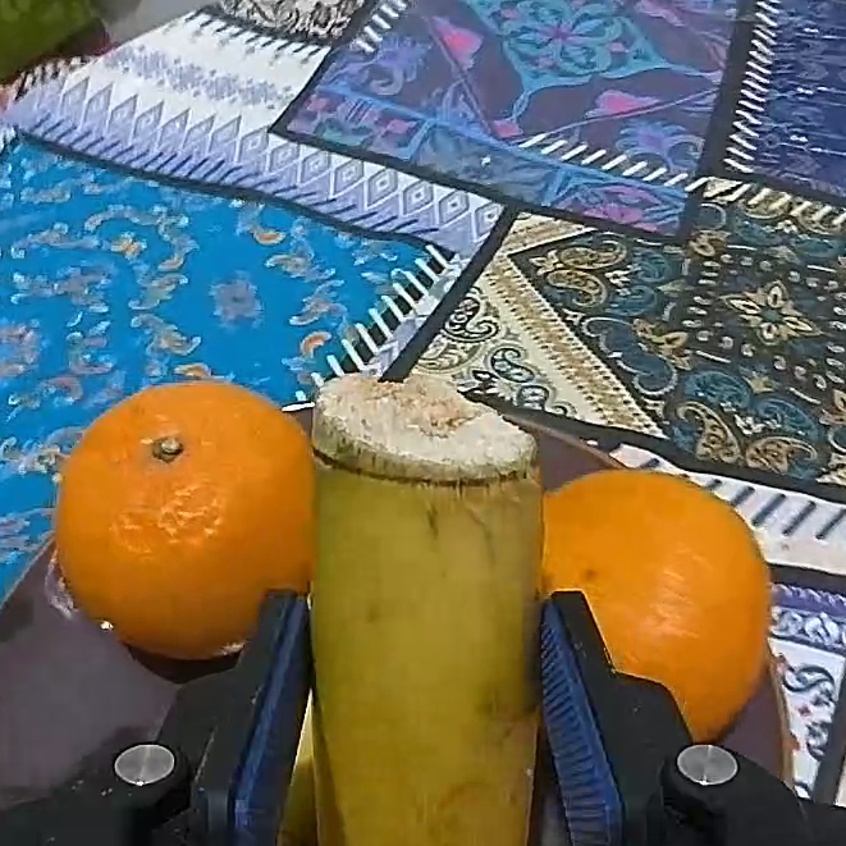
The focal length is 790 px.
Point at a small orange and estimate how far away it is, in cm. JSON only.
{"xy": [186, 486], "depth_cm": 16.3}
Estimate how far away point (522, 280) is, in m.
0.310
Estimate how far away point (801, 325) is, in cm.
27.8
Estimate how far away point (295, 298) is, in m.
0.298
